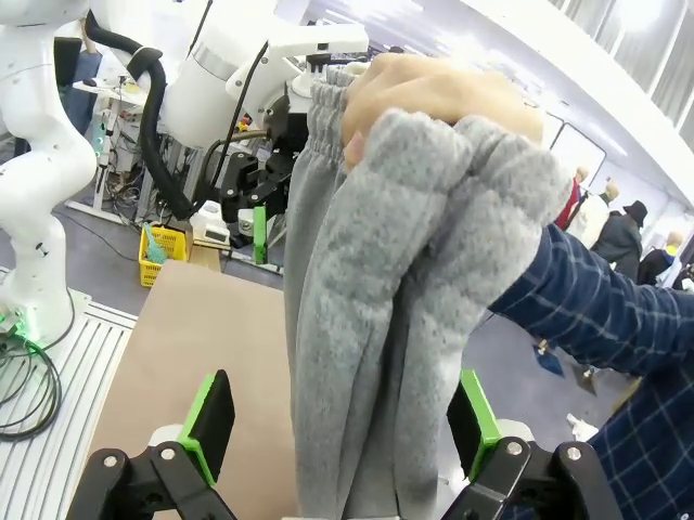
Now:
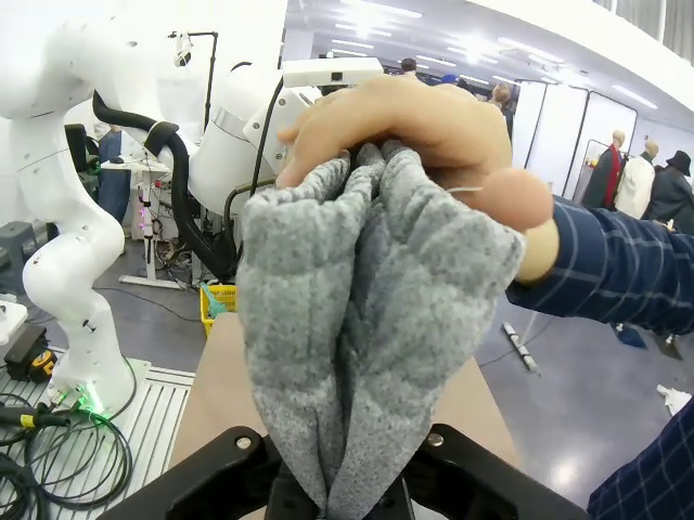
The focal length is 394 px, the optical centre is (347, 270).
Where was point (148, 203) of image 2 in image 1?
[110, 131]
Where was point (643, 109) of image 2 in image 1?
[612, 153]
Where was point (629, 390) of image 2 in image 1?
[540, 411]
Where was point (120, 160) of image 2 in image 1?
[93, 83]
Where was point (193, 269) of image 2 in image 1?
[139, 206]
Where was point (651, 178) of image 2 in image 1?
[604, 219]
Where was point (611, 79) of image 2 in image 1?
[589, 117]
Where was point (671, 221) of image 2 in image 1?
[614, 264]
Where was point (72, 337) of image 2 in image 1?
[20, 258]
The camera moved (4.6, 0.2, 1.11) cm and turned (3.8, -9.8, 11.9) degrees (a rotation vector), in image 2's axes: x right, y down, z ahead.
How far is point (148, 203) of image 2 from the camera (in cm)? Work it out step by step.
Match in image 1: (110, 131)
Lens distortion: too large to triangulate
Depth ≈ 235.8 cm
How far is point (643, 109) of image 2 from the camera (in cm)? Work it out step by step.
Match in image 1: (612, 153)
Lens distortion: too large to triangulate
Depth ≈ 432.1 cm
